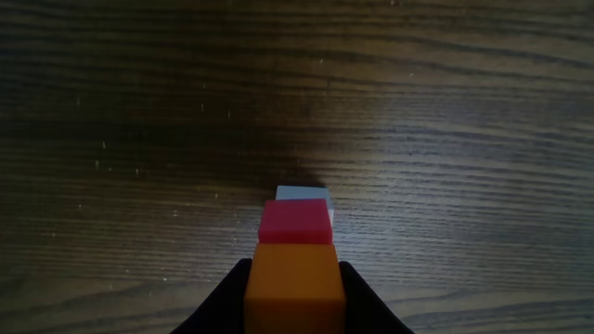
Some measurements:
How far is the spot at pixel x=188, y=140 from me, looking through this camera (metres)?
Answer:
0.147 m.
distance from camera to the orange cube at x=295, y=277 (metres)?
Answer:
0.079 m.
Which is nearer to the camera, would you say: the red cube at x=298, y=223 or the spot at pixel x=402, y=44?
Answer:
The red cube at x=298, y=223.
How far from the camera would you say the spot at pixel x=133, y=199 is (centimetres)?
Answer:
15.7 cm.
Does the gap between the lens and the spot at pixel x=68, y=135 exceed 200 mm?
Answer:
No.
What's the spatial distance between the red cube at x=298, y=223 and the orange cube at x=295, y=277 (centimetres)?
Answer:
2.9 cm.
